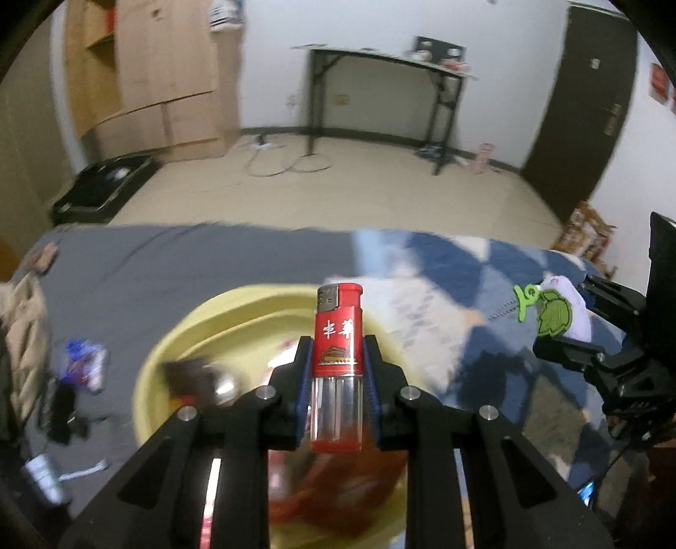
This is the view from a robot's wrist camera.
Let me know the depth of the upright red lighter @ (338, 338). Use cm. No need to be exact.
11 cm
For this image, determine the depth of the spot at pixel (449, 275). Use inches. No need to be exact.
13 in
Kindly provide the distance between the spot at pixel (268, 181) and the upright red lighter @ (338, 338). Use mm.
1340 mm
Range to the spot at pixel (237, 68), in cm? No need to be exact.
125 cm
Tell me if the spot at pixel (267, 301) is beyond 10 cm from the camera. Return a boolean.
True
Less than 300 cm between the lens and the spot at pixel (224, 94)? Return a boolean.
True
